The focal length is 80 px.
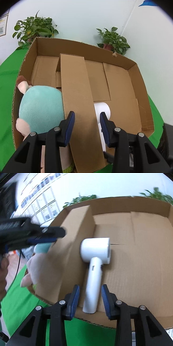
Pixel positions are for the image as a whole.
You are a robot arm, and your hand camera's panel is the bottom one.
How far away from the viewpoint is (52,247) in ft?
0.512

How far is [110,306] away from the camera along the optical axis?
0.227ft

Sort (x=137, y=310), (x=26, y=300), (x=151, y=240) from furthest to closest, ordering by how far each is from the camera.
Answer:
(x=26, y=300) → (x=151, y=240) → (x=137, y=310)

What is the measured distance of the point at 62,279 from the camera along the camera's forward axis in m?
0.117

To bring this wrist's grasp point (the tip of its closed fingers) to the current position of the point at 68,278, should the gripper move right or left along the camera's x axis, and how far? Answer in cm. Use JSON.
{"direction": "left", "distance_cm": 3.7}

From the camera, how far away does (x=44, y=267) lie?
13.9cm

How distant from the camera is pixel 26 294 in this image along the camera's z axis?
0.248 m

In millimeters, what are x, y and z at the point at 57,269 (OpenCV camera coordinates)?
(-47, 16, 127)

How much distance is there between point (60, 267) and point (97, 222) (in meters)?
0.224

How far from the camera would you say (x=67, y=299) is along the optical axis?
0.270 ft

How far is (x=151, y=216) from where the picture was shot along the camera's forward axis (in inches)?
7.93

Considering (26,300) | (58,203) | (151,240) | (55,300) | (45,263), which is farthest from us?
(58,203)

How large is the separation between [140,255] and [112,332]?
0.605 ft

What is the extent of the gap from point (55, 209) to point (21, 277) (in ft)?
4.884

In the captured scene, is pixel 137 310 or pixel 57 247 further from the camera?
pixel 57 247

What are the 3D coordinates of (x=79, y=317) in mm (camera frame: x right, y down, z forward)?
(-14, 100, 115)

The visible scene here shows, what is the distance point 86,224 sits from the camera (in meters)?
0.191

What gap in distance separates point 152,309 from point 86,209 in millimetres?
286

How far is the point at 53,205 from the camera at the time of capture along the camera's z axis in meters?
1.285

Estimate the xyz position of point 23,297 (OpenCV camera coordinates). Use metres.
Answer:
(-0.266, 0.152, 0.238)

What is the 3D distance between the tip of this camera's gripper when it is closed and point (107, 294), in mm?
43

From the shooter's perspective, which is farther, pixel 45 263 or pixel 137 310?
pixel 45 263

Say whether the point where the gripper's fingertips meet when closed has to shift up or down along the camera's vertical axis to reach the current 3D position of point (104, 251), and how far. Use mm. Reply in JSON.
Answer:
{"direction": "up", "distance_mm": 61}

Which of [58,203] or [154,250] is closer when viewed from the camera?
[154,250]

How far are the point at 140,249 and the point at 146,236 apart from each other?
0.182ft

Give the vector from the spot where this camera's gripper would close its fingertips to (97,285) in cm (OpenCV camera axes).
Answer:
(1.2, 0.1, 1.5)

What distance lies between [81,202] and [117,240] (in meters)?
0.224
